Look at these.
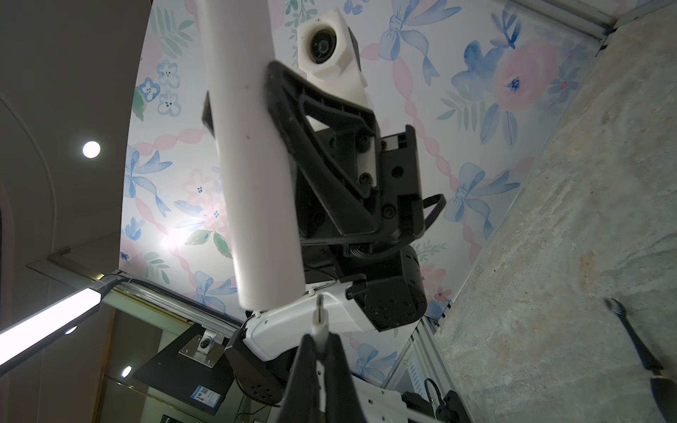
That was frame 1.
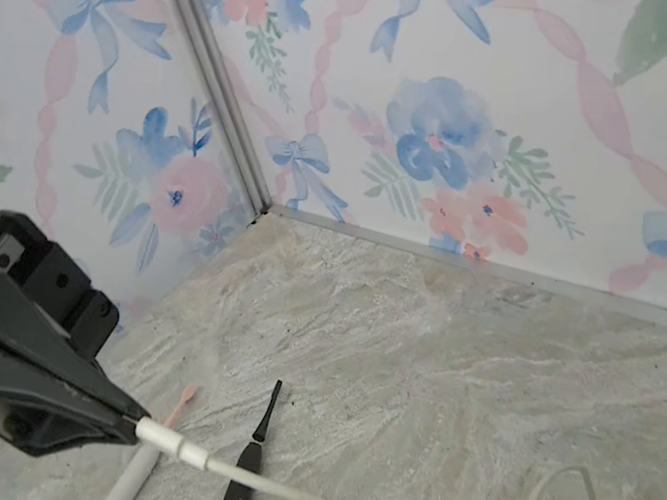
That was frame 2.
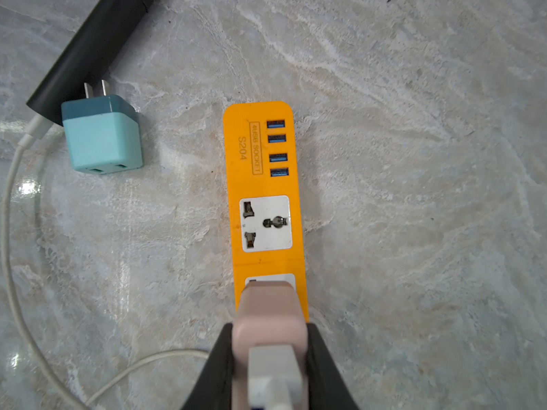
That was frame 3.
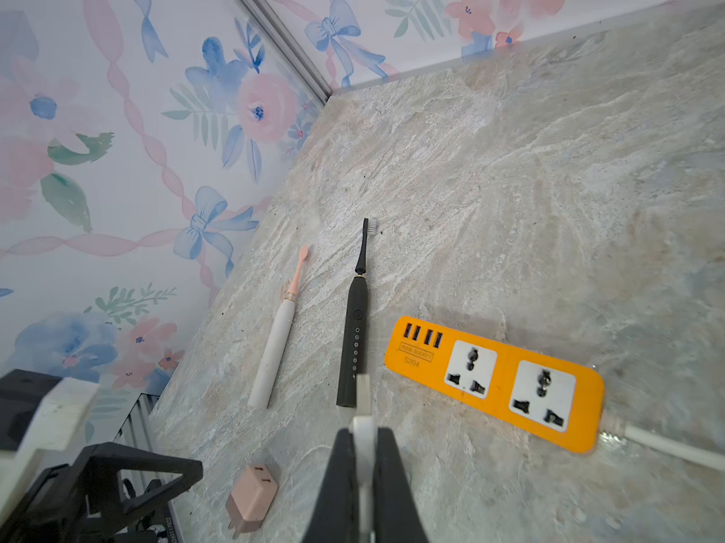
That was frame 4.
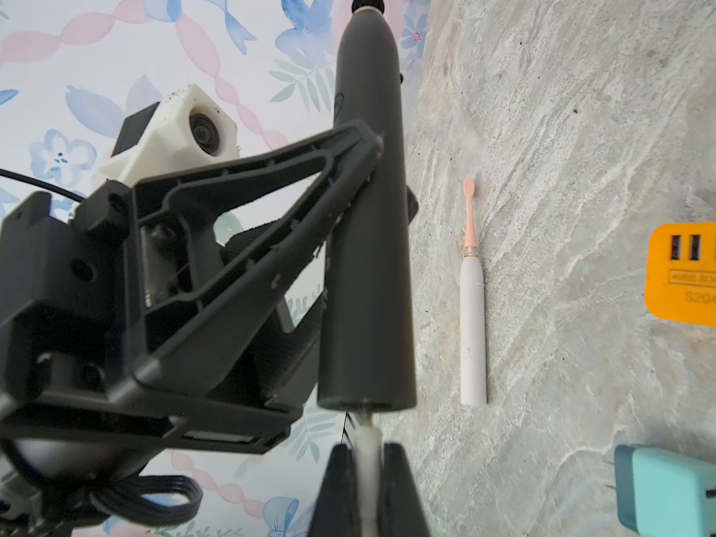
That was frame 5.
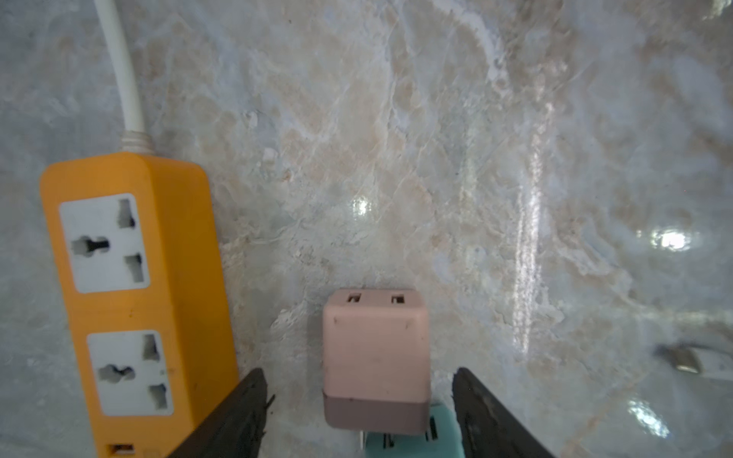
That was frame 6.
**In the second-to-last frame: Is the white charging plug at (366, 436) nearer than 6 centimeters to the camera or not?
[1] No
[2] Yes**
1

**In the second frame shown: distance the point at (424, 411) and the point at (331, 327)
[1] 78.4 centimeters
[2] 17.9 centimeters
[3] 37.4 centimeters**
2

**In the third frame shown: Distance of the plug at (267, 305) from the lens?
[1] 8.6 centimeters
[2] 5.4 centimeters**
1

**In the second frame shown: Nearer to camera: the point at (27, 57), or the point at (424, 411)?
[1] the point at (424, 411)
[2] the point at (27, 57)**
1

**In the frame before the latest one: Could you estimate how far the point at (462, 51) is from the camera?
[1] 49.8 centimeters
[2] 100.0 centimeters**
1

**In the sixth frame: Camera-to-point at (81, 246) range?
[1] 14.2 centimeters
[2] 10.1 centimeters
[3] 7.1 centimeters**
2

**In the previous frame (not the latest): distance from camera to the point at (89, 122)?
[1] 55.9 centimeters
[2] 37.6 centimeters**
1

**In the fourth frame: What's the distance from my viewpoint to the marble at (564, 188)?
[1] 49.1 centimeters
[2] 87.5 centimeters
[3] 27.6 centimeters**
3

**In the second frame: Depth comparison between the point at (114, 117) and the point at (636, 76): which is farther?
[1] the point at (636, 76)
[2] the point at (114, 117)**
2

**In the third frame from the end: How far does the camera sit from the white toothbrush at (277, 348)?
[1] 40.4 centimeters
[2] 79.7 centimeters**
1

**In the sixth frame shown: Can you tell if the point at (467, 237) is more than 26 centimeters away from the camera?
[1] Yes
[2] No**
2

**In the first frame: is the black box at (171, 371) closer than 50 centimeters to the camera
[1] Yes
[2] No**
2

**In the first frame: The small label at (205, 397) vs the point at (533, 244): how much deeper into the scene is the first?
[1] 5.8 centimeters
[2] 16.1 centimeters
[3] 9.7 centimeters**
2

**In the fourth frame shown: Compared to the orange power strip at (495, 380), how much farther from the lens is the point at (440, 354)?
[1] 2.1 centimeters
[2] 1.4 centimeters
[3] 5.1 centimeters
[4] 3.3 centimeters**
4

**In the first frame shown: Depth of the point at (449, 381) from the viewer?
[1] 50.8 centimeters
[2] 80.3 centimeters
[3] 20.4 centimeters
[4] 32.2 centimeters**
1

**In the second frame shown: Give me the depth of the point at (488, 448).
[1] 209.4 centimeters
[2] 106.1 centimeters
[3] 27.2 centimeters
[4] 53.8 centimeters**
4

